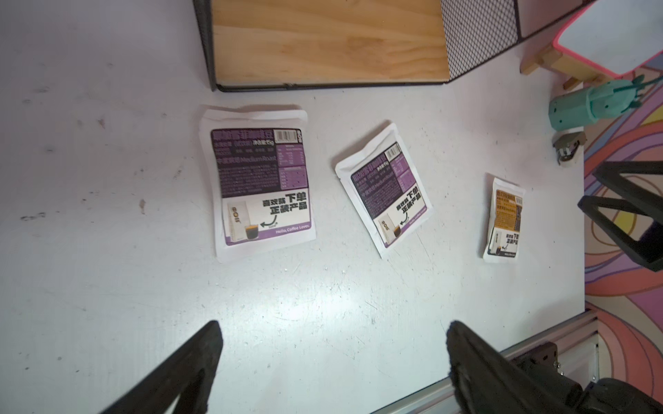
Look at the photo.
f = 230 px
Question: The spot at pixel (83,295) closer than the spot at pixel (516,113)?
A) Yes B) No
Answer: A

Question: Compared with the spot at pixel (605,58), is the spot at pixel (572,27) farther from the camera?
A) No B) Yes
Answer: A

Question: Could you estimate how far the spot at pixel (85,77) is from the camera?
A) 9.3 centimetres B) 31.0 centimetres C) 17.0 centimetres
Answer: C

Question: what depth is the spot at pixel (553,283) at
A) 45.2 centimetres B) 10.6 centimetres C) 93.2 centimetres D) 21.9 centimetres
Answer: A

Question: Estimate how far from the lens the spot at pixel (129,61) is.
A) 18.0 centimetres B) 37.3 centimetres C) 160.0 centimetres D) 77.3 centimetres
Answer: A

